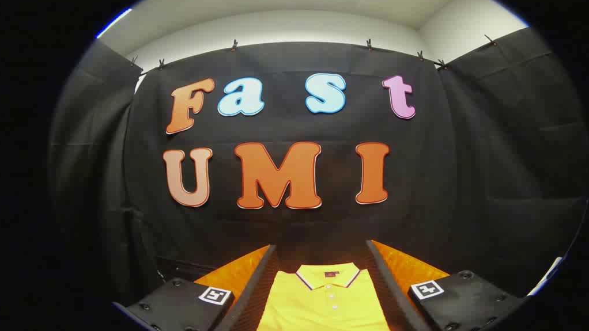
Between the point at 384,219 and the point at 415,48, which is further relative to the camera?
the point at 415,48

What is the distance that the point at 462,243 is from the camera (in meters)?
0.696

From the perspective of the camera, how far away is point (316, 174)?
0.827 meters

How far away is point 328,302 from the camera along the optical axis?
0.302 m

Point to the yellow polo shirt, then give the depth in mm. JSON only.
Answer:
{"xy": [322, 310], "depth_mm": 273}

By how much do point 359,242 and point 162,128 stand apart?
1.266 m

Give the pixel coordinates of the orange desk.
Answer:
(406, 270)

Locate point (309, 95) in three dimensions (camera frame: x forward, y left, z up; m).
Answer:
(0.878, -0.067, 0.397)

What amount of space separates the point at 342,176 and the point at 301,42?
958mm

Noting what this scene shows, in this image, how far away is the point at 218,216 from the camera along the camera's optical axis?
2.696 ft

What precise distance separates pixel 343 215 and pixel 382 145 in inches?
16.81

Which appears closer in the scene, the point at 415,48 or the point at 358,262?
the point at 358,262

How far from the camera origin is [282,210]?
0.822 m

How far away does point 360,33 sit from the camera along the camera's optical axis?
39.51 inches

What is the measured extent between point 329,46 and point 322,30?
0.279m

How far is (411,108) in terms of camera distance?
2.853 feet

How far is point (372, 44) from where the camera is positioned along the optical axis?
3.237 feet

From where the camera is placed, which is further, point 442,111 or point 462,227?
point 442,111

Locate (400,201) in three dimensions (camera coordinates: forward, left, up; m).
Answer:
(0.809, -0.519, -0.202)
